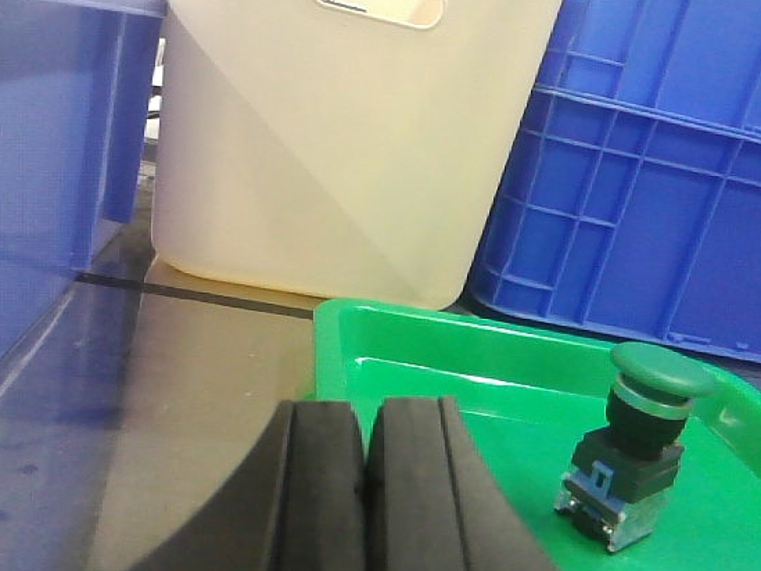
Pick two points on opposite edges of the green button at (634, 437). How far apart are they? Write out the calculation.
True span ≈ 7.8 cm
Opposite edges: (595, 537), (670, 351)
Span in pixels = √((670 - 595)² + (537 - 351)²) = 201 px
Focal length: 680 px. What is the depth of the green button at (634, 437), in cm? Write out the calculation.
Depth = focal length × true span / span in pixels = 680 × 7.8 / 201 = 26.4 cm
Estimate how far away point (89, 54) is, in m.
0.327
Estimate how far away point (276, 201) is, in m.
0.425
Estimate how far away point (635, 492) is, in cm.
25.8
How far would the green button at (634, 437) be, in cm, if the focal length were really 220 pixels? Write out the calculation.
Depth = focal length × true span / span in pixels = 220 × 7.8 / 201 = 8.5 cm
